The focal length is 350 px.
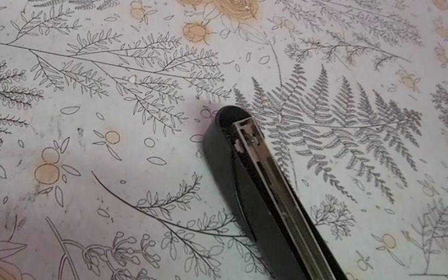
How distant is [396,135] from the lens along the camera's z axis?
0.305m

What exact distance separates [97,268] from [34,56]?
123mm

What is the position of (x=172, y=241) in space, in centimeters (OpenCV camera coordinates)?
(-2.9, 5.0, 19.2)

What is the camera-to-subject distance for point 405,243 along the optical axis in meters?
0.263

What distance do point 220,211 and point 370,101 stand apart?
161 mm

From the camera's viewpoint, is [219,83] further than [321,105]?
No

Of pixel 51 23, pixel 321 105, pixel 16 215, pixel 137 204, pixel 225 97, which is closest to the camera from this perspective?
pixel 16 215

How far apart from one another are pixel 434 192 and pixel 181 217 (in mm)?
187

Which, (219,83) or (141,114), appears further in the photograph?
(219,83)

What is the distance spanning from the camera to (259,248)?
213mm

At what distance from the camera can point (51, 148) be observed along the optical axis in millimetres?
179

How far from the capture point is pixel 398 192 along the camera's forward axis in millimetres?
280

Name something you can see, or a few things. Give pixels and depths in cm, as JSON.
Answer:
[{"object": "stapler", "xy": [268, 192], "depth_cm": 19.7}]

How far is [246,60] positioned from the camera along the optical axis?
0.273 m

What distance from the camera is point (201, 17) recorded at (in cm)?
27.2

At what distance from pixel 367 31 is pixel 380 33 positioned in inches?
0.49

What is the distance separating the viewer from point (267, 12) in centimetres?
30.7

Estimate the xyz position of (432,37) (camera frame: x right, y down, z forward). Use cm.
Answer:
(18.3, -9.2, 38.7)
